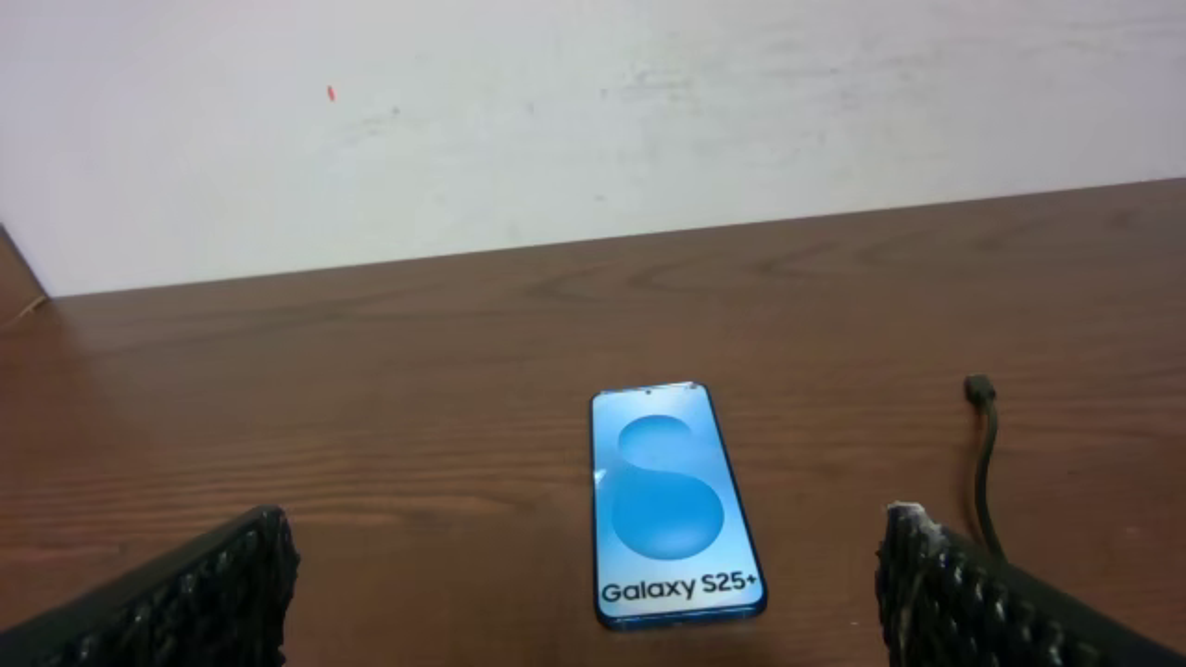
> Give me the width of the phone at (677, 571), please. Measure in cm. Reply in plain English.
The width across the phone at (677, 571) works out to 7.3 cm.
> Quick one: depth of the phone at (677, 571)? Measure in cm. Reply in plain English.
The depth of the phone at (677, 571) is 26.9 cm.
